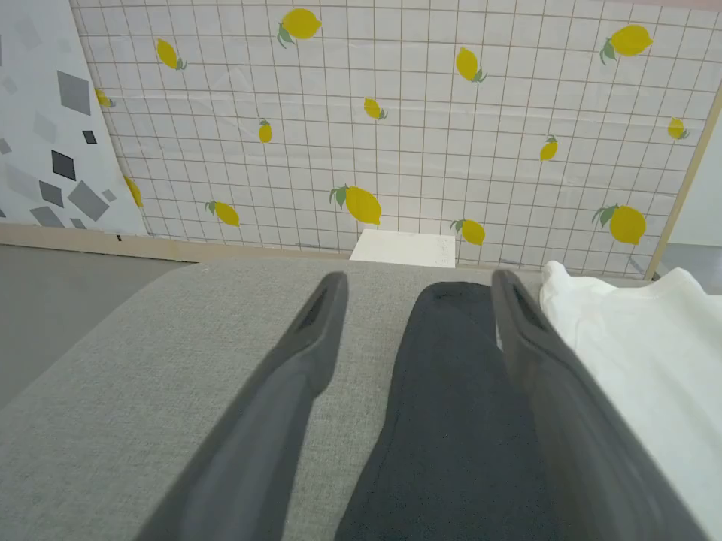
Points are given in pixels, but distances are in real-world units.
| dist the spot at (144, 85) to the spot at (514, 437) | 0.954 meters |
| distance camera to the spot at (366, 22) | 0.658 meters |
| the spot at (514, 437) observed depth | 0.184 meters |
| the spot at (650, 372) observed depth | 0.219 meters |
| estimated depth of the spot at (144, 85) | 0.810 meters |
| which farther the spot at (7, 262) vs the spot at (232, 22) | the spot at (7, 262) |
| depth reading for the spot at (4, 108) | 0.905 meters |
